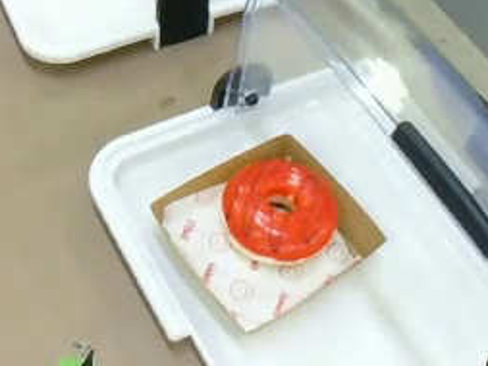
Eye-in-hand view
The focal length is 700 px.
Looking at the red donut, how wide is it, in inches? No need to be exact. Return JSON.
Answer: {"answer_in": 3}
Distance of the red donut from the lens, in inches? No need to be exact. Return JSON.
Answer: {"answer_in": 21}
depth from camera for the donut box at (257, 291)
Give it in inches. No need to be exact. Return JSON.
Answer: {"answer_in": 21}
